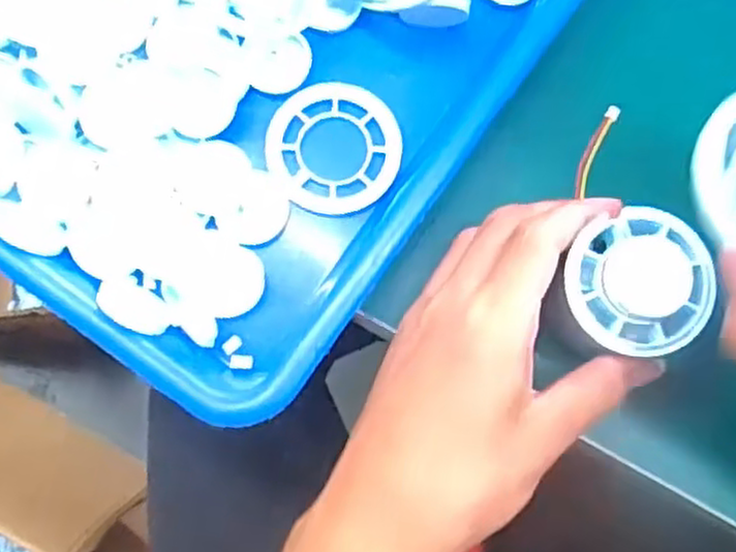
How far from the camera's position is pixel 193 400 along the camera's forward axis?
0.293m

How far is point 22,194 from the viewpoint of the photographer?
1.046 ft

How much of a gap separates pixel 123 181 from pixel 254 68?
0.075m

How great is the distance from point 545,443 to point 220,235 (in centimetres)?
15.9

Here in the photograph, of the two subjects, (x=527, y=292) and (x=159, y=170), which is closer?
(x=527, y=292)

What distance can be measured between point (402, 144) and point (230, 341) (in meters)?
0.113

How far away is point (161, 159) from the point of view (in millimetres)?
331

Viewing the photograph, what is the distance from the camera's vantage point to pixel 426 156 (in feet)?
1.109

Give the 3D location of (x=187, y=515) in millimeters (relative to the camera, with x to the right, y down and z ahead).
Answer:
(-120, 159, 513)

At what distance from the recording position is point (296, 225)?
1.087 feet

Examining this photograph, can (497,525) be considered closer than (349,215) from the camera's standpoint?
Yes

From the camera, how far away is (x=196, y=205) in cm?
33.1

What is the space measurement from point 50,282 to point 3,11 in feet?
0.397

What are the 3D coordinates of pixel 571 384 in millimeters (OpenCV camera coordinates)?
(74, 40, 279)

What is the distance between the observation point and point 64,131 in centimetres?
32.2

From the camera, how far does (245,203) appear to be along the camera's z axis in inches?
13.04

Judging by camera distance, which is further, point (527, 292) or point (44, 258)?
point (44, 258)

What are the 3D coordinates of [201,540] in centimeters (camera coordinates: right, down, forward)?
(-11.0, 17.4, 50.7)

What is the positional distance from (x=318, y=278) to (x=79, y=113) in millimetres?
121

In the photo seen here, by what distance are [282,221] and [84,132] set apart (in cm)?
9.0

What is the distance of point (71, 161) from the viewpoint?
1.062 feet
